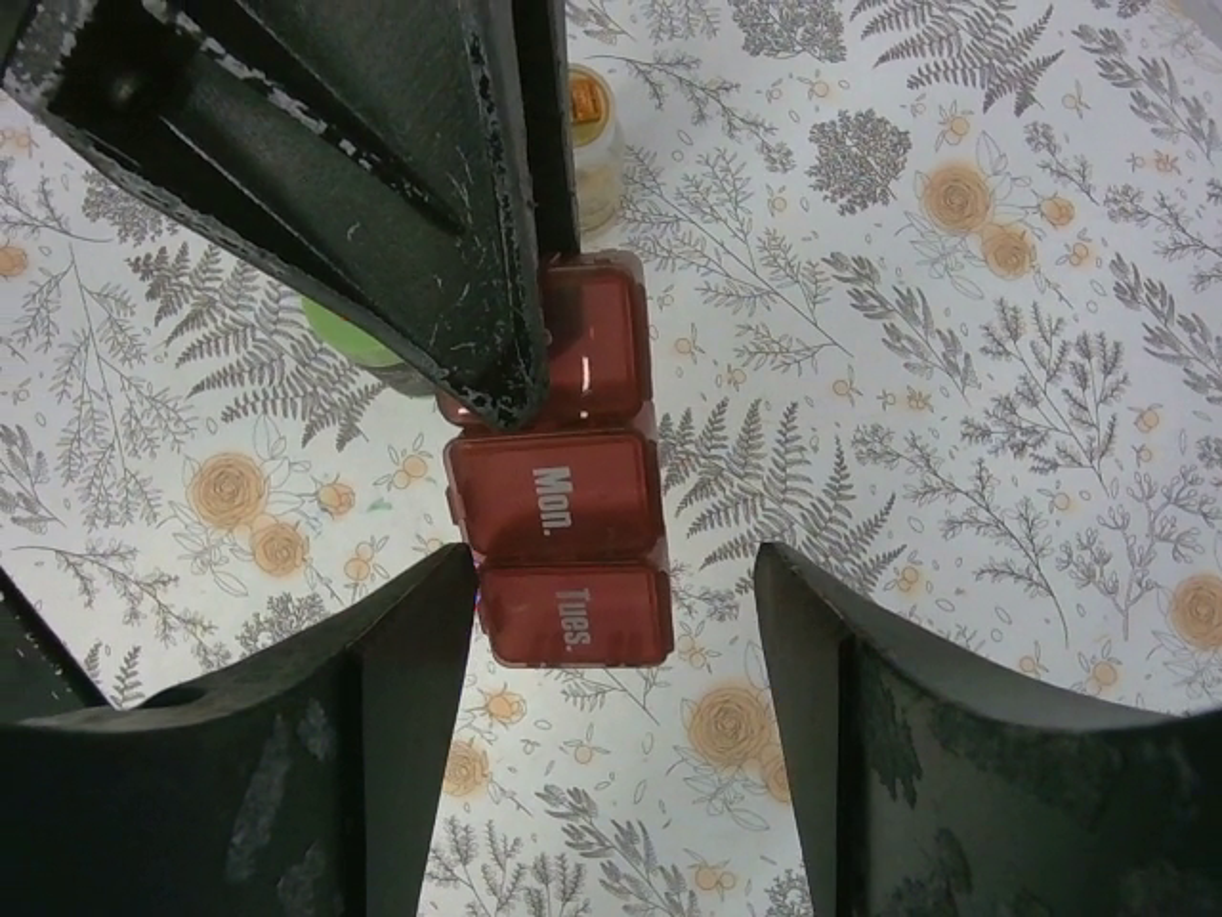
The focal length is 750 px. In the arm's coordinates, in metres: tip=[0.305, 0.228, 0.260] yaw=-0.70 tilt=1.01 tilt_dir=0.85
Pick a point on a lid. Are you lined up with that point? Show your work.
Lid: pixel (548, 616)
Spot straight below the gripper: (609, 563)
Error right in the image ≈ -0.012 m
Error up in the image ≈ -0.010 m
Image right, in the arm's axes = (cos(yaw), sin(yaw)) = (cos(-0.70), sin(-0.70)) = (0.765, -0.644)
Image up, in the arm's axes = (-sin(yaw), cos(yaw)) = (0.644, 0.765)
Move = error right · image right + error up · image up = -0.012 · (0.765, -0.644) + (-0.010) · (0.644, 0.765) = (-0.016, 0.000) m
New position = tip + move = (0.305, 0.228) + (-0.016, 0.000) = (0.289, 0.228) m
Length of the move = √((-0.016)² + 0.000²) = 0.016 m
Lined up (within 0.02 m)? 0.016 < 0.02, so yes
